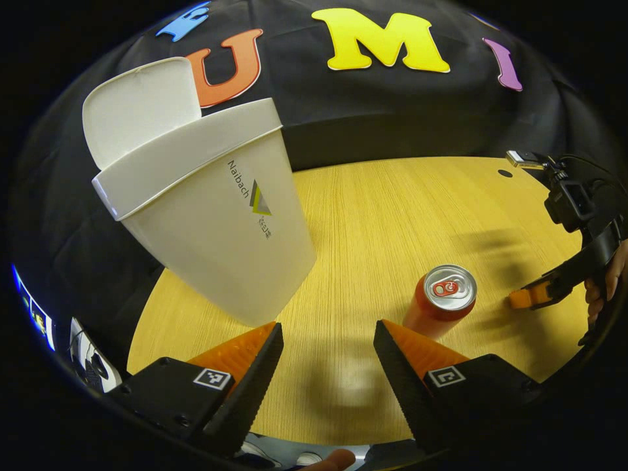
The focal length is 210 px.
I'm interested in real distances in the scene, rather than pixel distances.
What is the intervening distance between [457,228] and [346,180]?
311mm

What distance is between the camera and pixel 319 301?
0.926ft

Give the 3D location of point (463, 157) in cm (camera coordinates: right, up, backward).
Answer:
(47.4, 29.4, -50.6)

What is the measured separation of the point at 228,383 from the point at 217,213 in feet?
0.46

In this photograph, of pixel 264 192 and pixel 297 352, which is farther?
pixel 297 352

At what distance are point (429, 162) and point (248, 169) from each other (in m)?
0.56

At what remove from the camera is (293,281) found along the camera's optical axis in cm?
29.0

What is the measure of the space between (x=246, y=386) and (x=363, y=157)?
0.61 meters

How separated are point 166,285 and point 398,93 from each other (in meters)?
0.75

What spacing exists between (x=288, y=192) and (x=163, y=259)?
0.514 feet

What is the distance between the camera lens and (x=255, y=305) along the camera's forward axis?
0.23m

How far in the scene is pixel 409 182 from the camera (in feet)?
1.51

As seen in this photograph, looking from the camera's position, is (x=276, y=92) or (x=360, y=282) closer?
(x=360, y=282)

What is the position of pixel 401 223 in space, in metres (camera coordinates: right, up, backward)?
(0.162, 0.026, -0.364)

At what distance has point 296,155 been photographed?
551mm

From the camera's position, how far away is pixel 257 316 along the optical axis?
0.24 metres

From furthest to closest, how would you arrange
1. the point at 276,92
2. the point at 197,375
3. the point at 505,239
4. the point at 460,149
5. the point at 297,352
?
1. the point at 460,149
2. the point at 276,92
3. the point at 505,239
4. the point at 297,352
5. the point at 197,375

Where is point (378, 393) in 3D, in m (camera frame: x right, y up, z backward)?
(0.067, -0.201, -0.162)

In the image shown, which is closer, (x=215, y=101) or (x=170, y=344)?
(x=170, y=344)

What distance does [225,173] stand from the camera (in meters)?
0.15

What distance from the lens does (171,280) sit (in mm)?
376

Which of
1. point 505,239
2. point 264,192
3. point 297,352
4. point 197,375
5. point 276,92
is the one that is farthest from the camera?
point 276,92

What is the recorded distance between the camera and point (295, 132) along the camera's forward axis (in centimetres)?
48.8
